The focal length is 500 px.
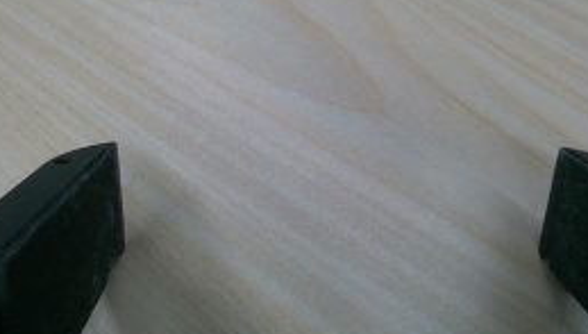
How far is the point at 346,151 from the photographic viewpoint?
0.11 meters

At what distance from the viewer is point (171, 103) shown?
11.5cm

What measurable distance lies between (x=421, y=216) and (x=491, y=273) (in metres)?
0.02

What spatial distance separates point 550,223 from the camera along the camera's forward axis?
88mm

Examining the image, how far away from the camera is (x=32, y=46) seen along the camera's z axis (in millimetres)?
121

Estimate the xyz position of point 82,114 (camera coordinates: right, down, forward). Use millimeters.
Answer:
(-49, -12, 113)

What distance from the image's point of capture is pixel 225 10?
12.7cm

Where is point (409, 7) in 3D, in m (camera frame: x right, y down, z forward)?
(0.031, -0.042, 0.128)

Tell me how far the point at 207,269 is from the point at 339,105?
4.7cm

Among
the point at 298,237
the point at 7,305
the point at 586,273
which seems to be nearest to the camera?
the point at 7,305

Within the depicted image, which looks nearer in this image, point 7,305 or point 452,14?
point 7,305

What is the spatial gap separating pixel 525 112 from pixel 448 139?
20 mm

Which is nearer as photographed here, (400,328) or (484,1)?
(400,328)

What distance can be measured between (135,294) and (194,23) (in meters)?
0.07

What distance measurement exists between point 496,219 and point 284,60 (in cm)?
6.0

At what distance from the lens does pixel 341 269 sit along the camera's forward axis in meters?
0.10

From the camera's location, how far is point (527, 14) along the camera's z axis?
12.8 cm

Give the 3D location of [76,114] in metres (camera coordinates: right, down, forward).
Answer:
(-0.051, -0.012, 0.113)

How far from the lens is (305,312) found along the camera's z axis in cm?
9.6

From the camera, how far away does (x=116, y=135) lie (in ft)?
0.36

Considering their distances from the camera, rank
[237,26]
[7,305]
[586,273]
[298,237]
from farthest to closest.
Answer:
1. [237,26]
2. [298,237]
3. [586,273]
4. [7,305]

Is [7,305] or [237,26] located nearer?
[7,305]
